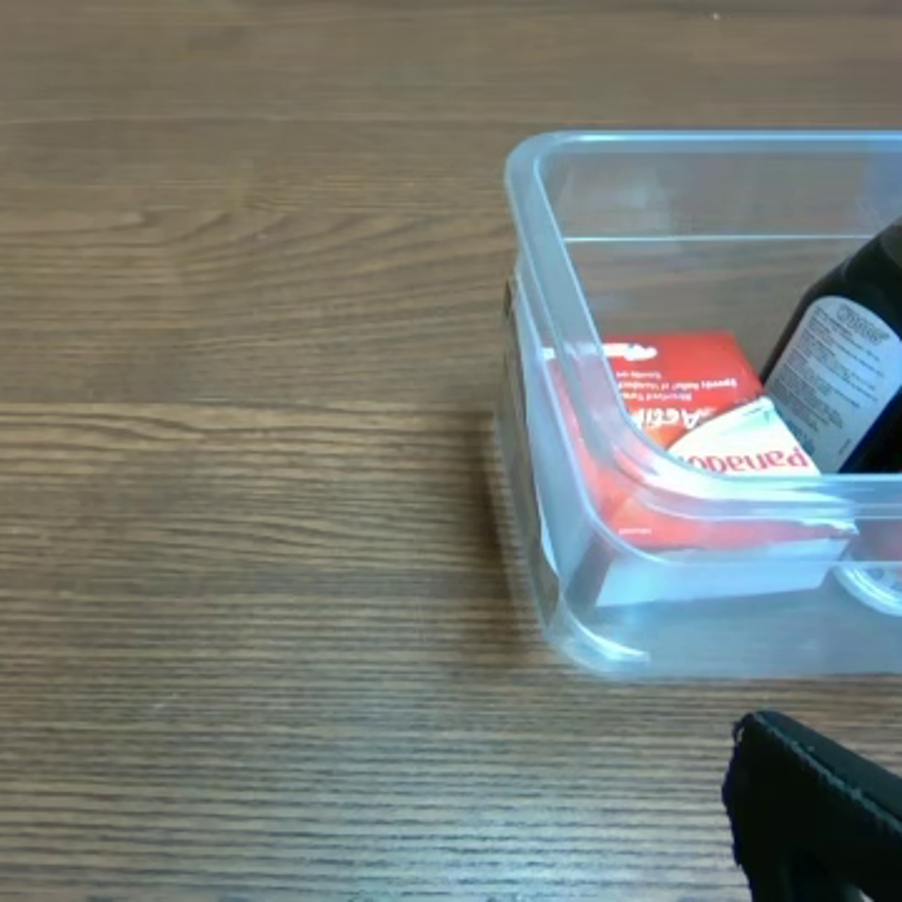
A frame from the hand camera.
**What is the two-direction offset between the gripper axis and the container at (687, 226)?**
Right 0.110 metres and up 0.024 metres.

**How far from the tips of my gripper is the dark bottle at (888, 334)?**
Approximately 0.214 metres.

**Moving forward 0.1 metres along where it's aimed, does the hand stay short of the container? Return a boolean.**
True

